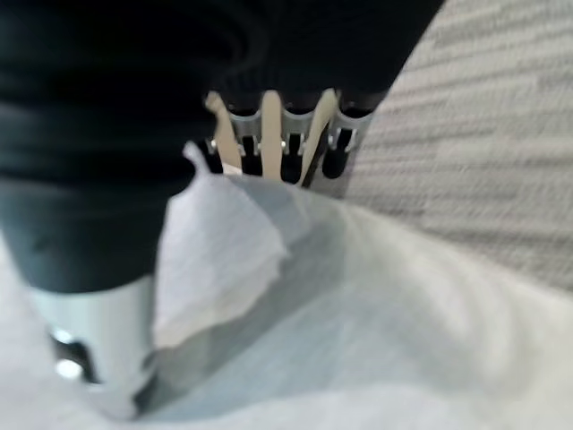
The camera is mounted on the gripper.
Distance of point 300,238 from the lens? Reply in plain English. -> The camera's distance to point 300,238 comes out to 14.8 cm.
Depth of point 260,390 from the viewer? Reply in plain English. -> The depth at point 260,390 is 10.5 cm.
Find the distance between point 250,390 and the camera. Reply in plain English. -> In camera coordinates, point 250,390 has a depth of 10.5 cm.
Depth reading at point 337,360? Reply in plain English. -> Measured from the camera, point 337,360 is 11.2 cm away.
